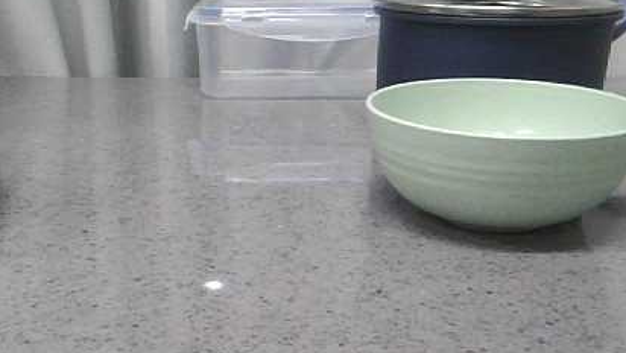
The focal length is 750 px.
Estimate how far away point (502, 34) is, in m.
0.466
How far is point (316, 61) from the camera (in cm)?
80.0
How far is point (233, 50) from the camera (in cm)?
74.8
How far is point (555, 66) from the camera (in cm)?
47.6
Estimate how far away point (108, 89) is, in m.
0.764
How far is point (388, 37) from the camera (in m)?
0.521
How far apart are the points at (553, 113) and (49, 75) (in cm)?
51.3
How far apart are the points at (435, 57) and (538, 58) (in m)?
0.064
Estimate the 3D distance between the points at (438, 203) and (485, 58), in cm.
17.7
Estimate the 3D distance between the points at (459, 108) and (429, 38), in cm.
8.2
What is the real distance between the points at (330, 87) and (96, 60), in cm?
24.2
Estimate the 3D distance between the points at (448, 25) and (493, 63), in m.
0.037
